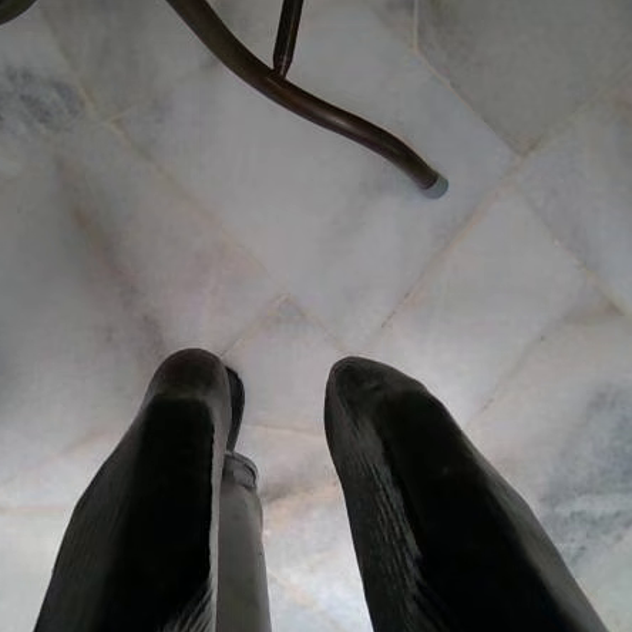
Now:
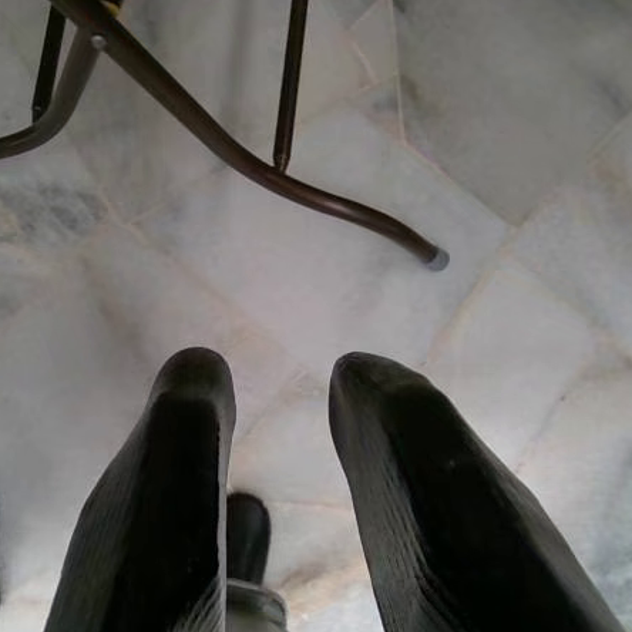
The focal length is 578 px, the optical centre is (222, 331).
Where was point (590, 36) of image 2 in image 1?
out of view
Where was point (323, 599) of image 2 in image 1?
[287, 518]
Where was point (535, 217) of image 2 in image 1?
[543, 147]
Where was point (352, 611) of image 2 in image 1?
[312, 529]
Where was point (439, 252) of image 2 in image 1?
[438, 178]
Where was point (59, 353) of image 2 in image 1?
[28, 260]
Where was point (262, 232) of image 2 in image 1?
[253, 142]
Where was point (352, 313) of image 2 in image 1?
[340, 238]
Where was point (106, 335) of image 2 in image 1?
[79, 243]
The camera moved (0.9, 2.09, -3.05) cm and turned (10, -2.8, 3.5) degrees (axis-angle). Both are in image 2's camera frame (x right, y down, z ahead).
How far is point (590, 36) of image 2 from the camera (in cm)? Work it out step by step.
Same point in image 1: out of view, so can't triangulate
Estimated depth ≈ 74.5 cm
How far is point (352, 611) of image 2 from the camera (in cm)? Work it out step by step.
Same point in image 1: (312, 529)
Lens distortion: small
Corrected for the turn = (312, 529) rotated by (-10, 2.8, -3.5) degrees = (366, 645)
Disparity in y = 645 − 611 = 34 px
Pixels from centre = 645 − 331 = 314 px
Depth = (focal length × move down − pixels from centre × move ahead) ÷ disparity = (578 × 2.09 − 314 × (-3.05)) ÷ 34 = (1208.02 − (-957.7)) ÷ 34 = 2165.72 ÷ 34 = 63.7 cm
